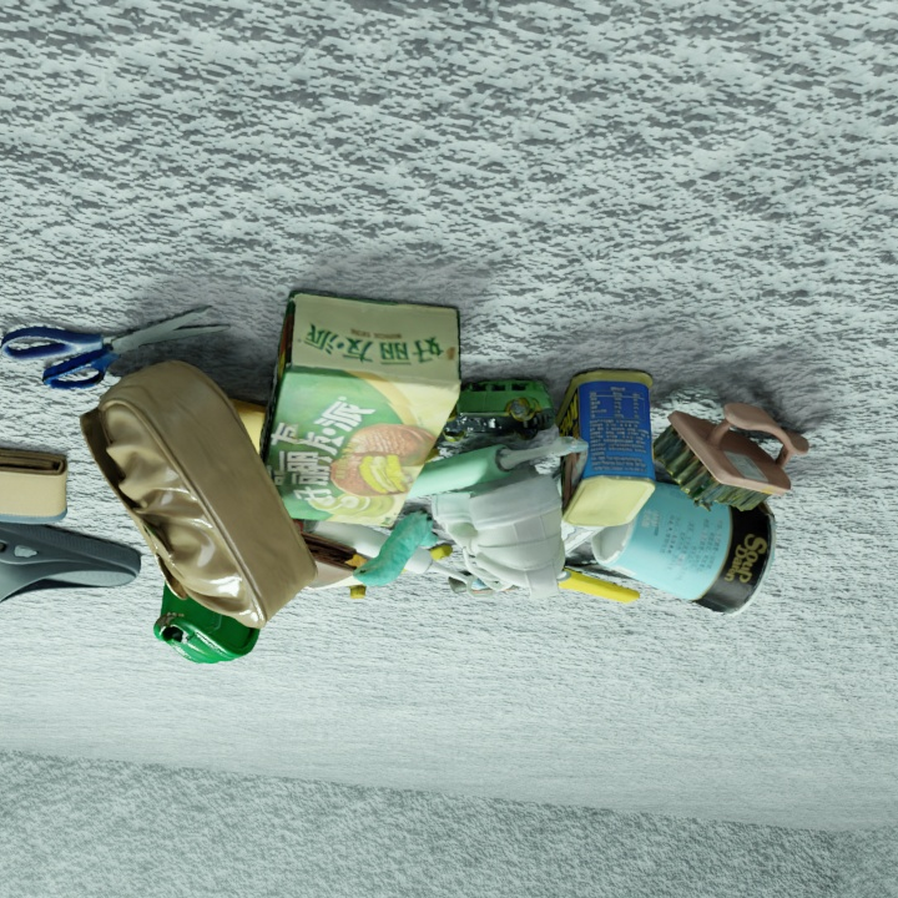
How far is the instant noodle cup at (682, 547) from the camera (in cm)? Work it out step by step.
Opposite edges: (599, 532), (758, 588)
Real span parallel to the image plane ~ 14.3 cm
Span in pixels = sqrt((758 - 599)**2 + (588 - 532)**2) = 169 px
Focal length ~ 1140 px
Distance from the camera = focal length * real span / span in pixels = 1140 * 14.3 / 169 = 96.5 cm
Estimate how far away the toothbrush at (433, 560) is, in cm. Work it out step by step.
Opposite edges: (347, 587), (448, 571)
Real span parallel to the image plane ~ 11.1 cm
Span in pixels = sqrt((448 - 347)**2 + (587 - 571)**2) = 102 px
Distance from the camera = focal length * real span / span in pixels = 1140 * 11.1 / 102 = 124.1 cm
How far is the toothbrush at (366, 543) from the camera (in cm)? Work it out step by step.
Opposite edges: (309, 584), (490, 588)
Real span parallel to the image plane ~ 17.9 cm
Span in pixels = sqrt((490 - 309)**2 + (588 - 584)**2) = 181 px
Distance from the camera = focal length * real span / span in pixels = 1140 * 17.9 / 181 = 112.7 cm
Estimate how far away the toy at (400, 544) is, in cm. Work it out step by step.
Opposite edges: (360, 583), (431, 518)
Real span parallel to the image plane ~ 9.2 cm
Span in pixels = sqrt((431 - 360)**2 + (583 - 518)**2) = 96 px
Distance from the camera = focal length * real span / span in pixels = 1140 * 9.2 / 96 = 109.2 cm
